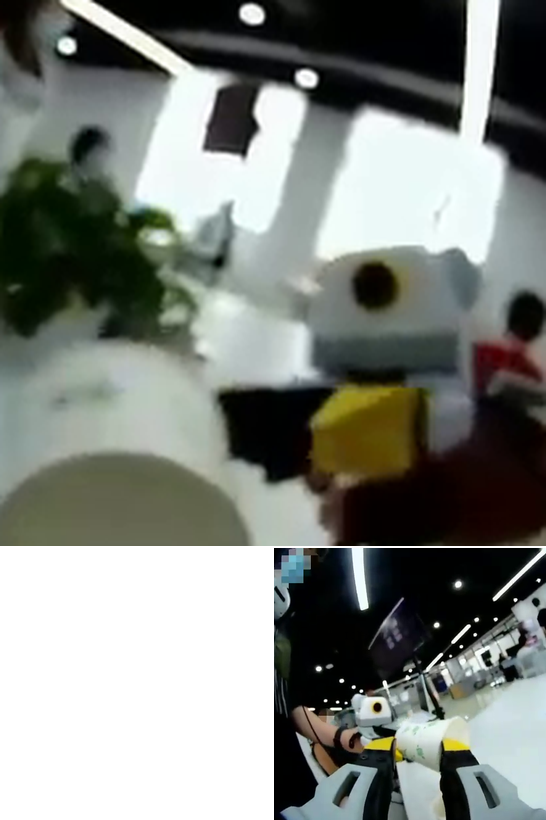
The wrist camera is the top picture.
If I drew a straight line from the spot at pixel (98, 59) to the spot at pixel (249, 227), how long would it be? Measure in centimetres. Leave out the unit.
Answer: 258.5
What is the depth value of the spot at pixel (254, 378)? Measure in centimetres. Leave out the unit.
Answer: 115.6
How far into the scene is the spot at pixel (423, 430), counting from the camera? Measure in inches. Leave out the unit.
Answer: 7.6
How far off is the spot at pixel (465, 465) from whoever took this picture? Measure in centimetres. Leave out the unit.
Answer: 25.4
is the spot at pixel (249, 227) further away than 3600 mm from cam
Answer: Yep
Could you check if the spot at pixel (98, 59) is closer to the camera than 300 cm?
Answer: Nope
